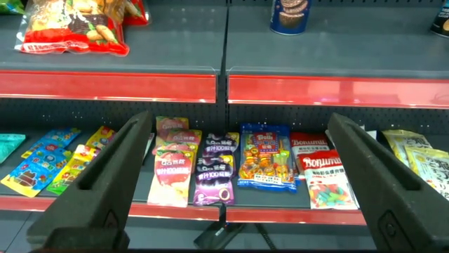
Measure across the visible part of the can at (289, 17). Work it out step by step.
Physical size ≈ 6.0 cm
Edge pixels: (271, 17), (307, 17)
Size in pixels = 307 - 271 = 36 px
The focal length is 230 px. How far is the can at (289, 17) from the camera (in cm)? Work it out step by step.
Depth = focal length * physical size / size in pixels = 230 * 6.0 / 36 = 38.3 cm
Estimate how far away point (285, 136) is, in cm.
70.7
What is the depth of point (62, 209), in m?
0.072
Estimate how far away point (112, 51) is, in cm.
36.2
